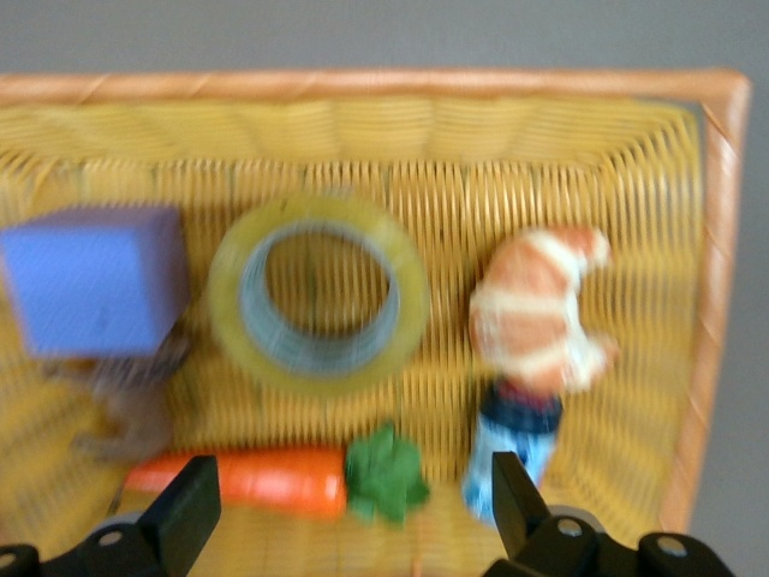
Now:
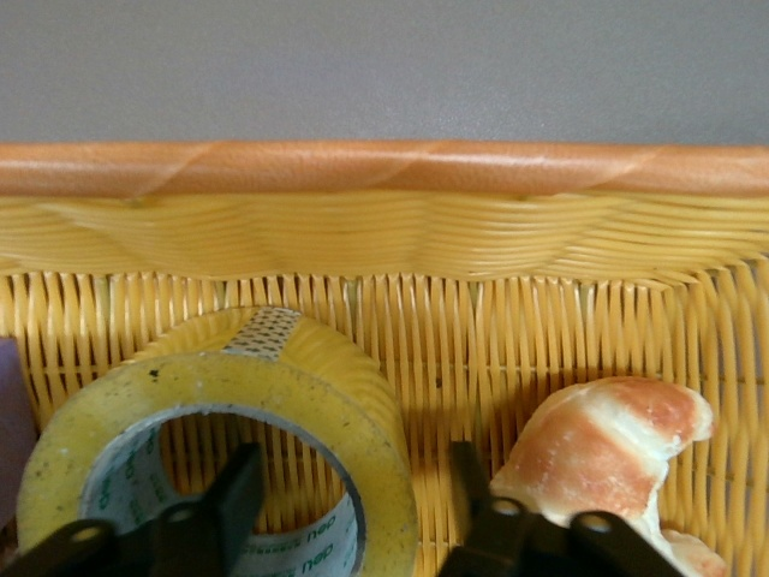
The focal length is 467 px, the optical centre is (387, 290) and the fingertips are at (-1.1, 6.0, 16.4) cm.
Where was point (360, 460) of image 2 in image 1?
[397, 257]
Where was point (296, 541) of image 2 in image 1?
[349, 337]
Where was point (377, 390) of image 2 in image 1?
[404, 231]
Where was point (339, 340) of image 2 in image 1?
[378, 206]
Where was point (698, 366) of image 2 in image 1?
[607, 220]
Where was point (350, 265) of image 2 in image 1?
[386, 154]
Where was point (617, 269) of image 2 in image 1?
[553, 156]
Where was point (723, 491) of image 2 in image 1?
[620, 305]
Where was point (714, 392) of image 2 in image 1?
[615, 237]
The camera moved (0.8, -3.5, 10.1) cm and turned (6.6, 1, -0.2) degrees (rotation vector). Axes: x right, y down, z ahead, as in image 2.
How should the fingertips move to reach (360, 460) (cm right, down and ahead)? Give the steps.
Match in image 1: (397, 257)
Lens distortion: small
With the camera's turn undone = (397, 257) rotated by (-6.6, -1, 0.2) degrees = (389, 311)
Shift in y = 311 - 460 = -149 px
Pixels from centre = 311 - 290 = 21 px
Depth = (focal length * move down - pixels from centre * move ahead) / shift = (467 * (-3.5) - 21 * 10.1) / (-149) = (-1634.5 - 212.1) / (-149) = -1846.6 / (-149) = 12.4 cm
Right of the camera = (x - centre x) * depth / focal length = (360 - 387) * 12.4 / 467 = -0.7 cm
Down from the camera = (y - centre y) * depth / focal length = (460 - 290) * 12.4 / 467 = 4.5 cm
Offset = (right, down, depth) - fingertips = (-0.7, 4.5, 12.4) - (-1.1, 6.0, 16.4) = (0.4, -1.5, -4.0) cm
Is that point where the fingertips would close? no
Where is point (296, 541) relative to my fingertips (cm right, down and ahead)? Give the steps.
Match in image 1: (349, 337)
Lens distortion: small
With the camera's turn undone = (349, 337) rotated by (-6.6, -1, 0.2) degrees = (340, 392)
Shift in y = 392 - 541 = -149 px
Pixels from centre = 392 - 290 = 102 px
Depth = (focal length * move down - pixels from centre * move ahead) / shift = (467 * (-3.5) - 102 * 10.1) / (-149) = (-1634.5 - 1030.2) / (-149) = -2664.7 / (-149) = 17.9 cm
Right of the camera = (x - centre x) * depth / focal length = (296 - 387) * 17.9 / 467 = -3.5 cm
Down from the camera = (y - centre y) * depth / focal length = (541 - 290) * 17.9 / 467 = 9.6 cm
Offset = (right, down, depth) - fingertips = (-3.5, 9.6, 17.9) - (-1.1, 6.0, 16.4) = (-2.4, 3.6, 1.5) cm
Is that point where the fingertips would close? no
